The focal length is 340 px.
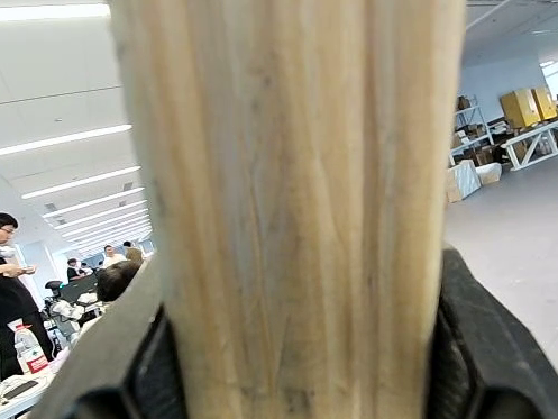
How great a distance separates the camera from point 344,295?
60 mm

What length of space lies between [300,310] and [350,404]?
0.022 meters

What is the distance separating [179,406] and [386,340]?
0.039m

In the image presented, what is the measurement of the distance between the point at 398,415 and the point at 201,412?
3.6 cm

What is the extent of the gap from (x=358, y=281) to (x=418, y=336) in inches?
0.57

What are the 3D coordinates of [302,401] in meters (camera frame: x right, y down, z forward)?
(0.004, 0.036, 0.063)

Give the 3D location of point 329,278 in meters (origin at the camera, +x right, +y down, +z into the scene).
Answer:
(0.009, 0.012, 0.060)

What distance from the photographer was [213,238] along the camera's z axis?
0.194 ft

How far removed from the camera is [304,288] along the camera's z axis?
60 mm

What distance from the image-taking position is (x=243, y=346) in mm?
61

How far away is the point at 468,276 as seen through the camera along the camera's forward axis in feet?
0.218

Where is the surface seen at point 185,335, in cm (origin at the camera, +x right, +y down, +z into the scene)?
(-1.6, 2.2, 6.1)

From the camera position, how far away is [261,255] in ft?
0.193

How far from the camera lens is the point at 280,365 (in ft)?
0.203

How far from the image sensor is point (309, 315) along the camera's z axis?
0.061 meters

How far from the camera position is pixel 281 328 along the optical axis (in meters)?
0.061

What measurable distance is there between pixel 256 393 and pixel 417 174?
4.9cm

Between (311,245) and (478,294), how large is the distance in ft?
0.105
